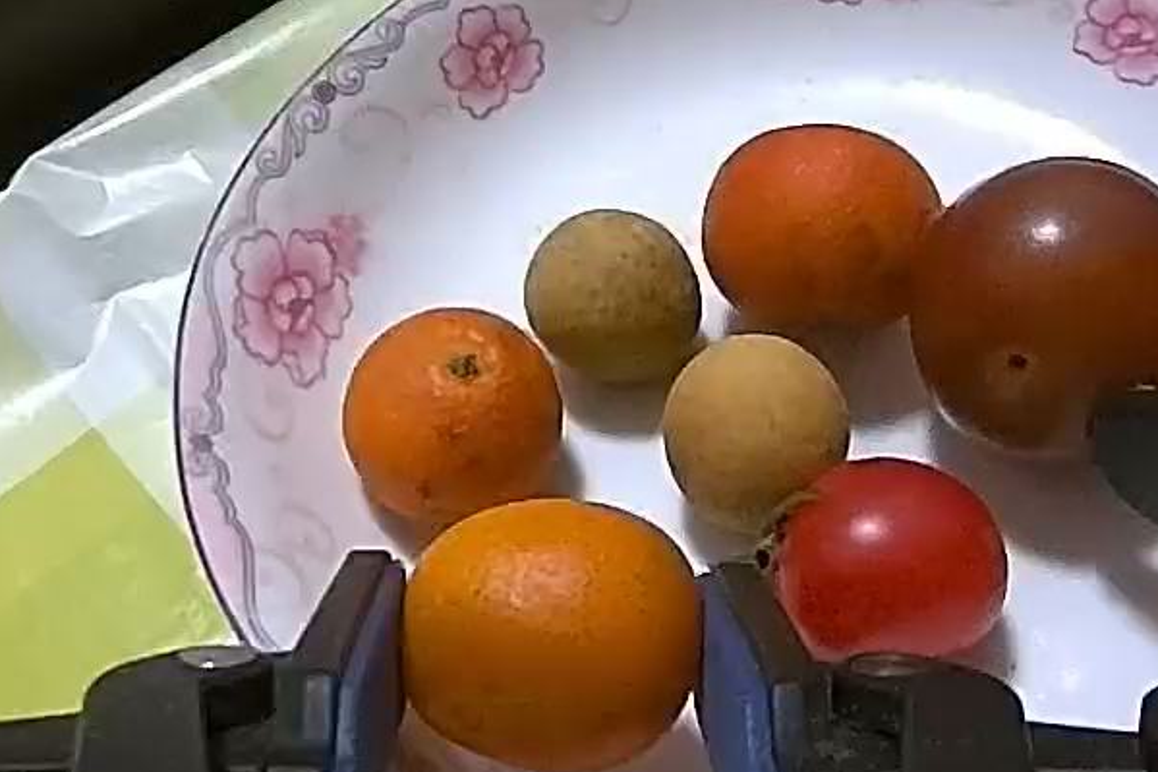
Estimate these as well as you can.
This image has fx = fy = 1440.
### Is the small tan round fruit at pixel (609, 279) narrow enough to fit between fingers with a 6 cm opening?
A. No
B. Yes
B. Yes

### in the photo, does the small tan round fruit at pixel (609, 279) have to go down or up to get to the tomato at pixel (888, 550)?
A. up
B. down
B. down

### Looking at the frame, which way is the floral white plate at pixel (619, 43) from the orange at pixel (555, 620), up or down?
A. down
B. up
B. up

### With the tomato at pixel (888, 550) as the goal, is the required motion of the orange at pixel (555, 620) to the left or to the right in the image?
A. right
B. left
A. right

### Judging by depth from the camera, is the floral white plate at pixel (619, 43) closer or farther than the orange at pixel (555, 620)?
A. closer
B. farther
B. farther

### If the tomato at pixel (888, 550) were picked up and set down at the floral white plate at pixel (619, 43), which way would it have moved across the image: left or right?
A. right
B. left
B. left

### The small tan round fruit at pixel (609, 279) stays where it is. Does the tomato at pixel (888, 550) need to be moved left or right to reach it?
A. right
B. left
B. left

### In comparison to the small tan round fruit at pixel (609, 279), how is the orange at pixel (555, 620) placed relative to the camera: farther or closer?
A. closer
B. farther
A. closer

